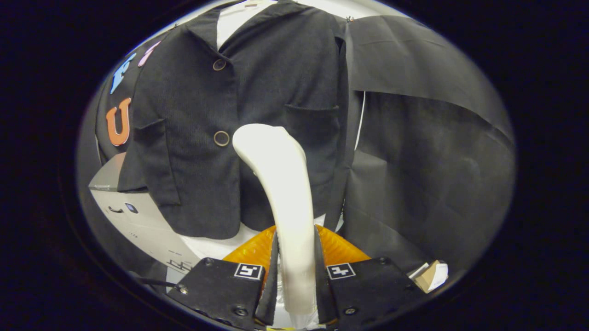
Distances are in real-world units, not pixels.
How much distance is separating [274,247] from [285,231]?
0.018 metres

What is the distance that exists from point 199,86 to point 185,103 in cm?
3.1

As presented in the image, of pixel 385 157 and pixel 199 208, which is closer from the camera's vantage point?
pixel 199 208

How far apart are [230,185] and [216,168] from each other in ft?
0.119

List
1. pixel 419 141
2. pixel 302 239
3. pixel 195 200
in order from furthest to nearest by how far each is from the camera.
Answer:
pixel 419 141, pixel 195 200, pixel 302 239

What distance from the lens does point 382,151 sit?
2.201 ft

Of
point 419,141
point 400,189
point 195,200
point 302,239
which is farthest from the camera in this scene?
point 400,189

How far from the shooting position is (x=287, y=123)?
7.75 inches

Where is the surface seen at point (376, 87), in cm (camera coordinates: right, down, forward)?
(34.8, -41.2, 49.5)

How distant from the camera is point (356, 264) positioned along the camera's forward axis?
64 millimetres

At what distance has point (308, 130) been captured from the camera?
20.7 centimetres

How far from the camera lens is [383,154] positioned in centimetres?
66.6

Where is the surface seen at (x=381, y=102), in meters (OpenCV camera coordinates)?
(0.417, -0.376, 0.587)

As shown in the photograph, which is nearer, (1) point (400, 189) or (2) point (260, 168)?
(2) point (260, 168)

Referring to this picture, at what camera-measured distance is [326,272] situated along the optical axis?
62 millimetres

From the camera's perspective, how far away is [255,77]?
15.8cm

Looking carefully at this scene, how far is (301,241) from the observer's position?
4.22 inches

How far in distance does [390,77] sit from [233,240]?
2.641ft

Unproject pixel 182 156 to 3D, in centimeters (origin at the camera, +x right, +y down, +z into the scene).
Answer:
(-15.8, -1.7, 15.6)

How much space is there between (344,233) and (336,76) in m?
1.076

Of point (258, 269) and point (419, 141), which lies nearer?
point (258, 269)

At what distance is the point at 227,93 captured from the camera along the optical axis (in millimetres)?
148
